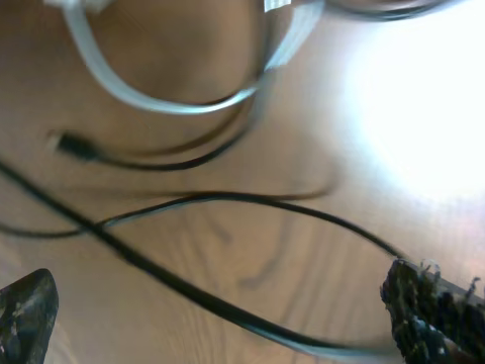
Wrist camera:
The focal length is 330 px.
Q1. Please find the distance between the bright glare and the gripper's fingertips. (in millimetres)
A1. Approx. 164 millimeters.

